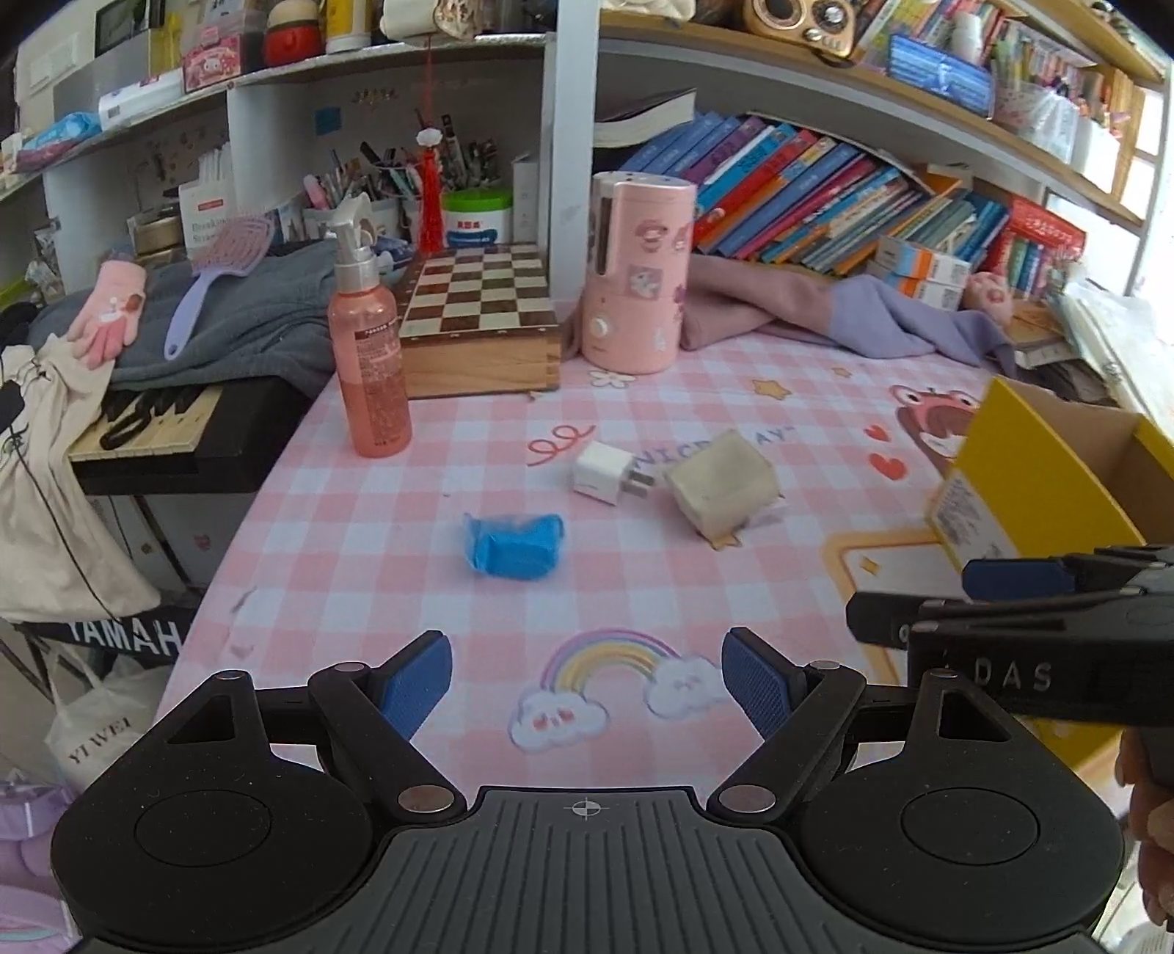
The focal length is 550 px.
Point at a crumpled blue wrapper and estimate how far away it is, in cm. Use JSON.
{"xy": [513, 547], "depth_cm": 27.0}
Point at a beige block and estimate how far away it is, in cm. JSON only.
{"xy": [723, 481], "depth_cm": 29.7}
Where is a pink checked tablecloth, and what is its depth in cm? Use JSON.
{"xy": [630, 587], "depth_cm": 28.1}
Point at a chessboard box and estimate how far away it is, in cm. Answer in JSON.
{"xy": [478, 323], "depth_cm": 40.2}
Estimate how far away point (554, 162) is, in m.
0.47
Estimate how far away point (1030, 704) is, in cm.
8.8
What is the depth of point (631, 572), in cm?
28.9
